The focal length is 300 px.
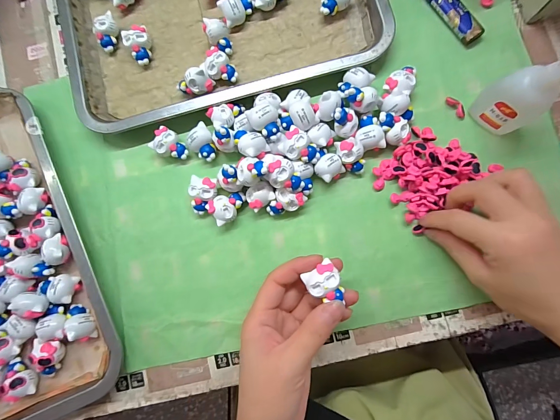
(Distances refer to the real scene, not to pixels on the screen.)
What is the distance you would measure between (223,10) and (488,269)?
321 mm

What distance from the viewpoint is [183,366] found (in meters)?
0.272

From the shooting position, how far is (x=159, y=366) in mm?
272

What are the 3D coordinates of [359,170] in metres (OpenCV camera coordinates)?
(0.073, -0.036, 0.272)

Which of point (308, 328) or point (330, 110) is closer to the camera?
point (308, 328)

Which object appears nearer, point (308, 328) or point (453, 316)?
point (308, 328)

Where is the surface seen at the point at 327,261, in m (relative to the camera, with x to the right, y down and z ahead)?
(0.034, 0.037, 0.214)

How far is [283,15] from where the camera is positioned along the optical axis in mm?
300

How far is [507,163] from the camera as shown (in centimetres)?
26.9

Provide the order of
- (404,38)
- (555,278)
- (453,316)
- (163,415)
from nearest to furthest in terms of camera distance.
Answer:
(555,278)
(453,316)
(404,38)
(163,415)

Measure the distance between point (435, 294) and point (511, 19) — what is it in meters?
0.270

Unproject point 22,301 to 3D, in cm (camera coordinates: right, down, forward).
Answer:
(-22.3, 7.9, 25.7)

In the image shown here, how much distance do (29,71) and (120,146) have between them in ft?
0.462

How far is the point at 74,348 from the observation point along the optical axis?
0.915 feet

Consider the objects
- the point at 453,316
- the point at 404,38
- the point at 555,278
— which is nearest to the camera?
the point at 555,278

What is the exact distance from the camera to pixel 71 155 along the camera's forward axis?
0.995ft

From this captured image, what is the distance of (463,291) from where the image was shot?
10.06 inches

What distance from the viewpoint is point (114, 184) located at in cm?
29.5

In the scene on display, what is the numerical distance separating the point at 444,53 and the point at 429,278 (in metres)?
0.214

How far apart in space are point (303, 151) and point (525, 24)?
0.827 ft

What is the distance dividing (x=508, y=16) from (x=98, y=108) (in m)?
0.407

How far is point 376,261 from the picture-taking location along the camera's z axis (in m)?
0.264

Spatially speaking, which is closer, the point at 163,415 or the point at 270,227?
the point at 270,227
